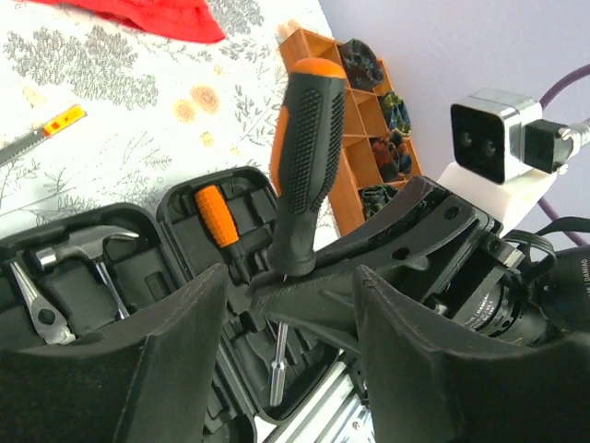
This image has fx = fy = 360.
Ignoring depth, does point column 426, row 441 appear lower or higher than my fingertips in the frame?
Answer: Lower.
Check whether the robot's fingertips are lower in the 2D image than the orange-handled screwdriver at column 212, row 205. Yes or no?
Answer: Yes.
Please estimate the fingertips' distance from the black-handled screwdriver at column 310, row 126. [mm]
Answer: 59mm.
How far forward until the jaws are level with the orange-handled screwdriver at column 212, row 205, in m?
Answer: 0.17m.
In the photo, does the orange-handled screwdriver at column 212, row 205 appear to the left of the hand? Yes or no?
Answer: Yes.
